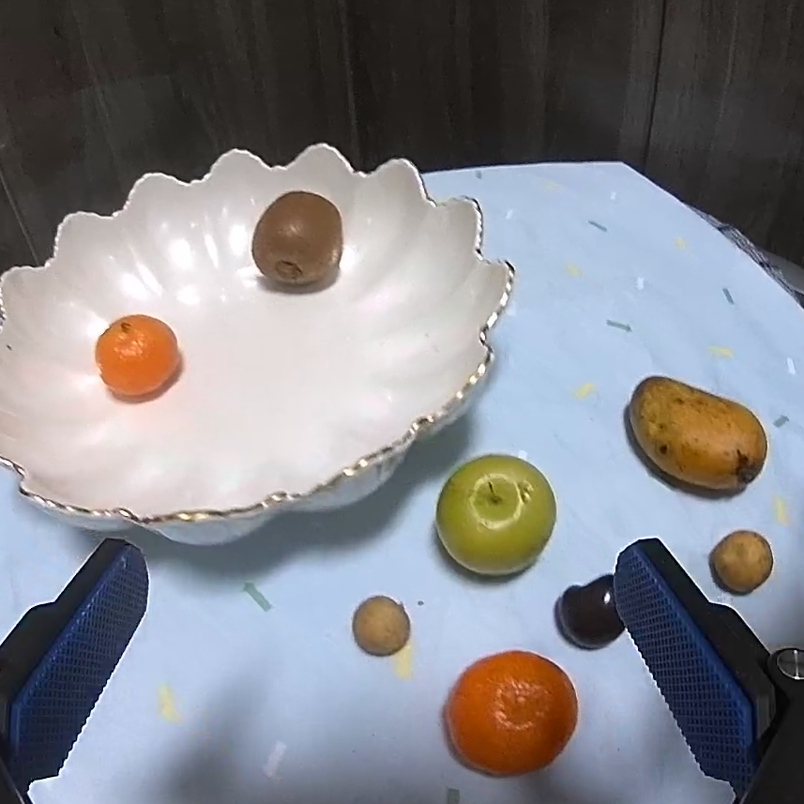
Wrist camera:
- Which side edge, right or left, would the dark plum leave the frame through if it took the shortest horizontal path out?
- Right
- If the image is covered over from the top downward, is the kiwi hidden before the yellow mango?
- Yes
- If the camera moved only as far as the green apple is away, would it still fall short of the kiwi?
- Yes
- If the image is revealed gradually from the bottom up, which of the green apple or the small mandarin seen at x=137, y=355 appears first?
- The green apple
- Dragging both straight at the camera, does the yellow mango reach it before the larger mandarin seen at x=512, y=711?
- No
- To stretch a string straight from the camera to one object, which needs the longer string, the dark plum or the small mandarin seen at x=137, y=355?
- The small mandarin
